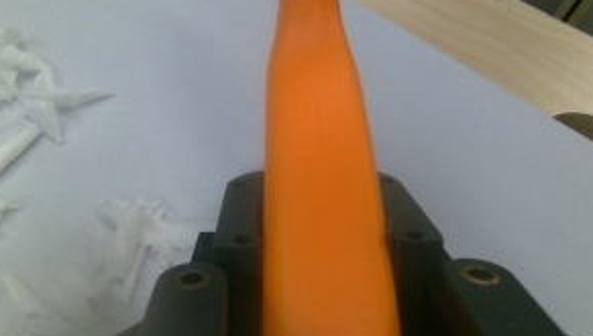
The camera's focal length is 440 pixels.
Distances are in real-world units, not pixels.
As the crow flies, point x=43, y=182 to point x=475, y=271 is 0.147 meters.
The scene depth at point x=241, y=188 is 0.105 meters.
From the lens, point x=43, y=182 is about 0.155 meters away.
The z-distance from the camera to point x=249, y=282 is 0.077 meters.
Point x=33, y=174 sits 0.157 meters from the camera.
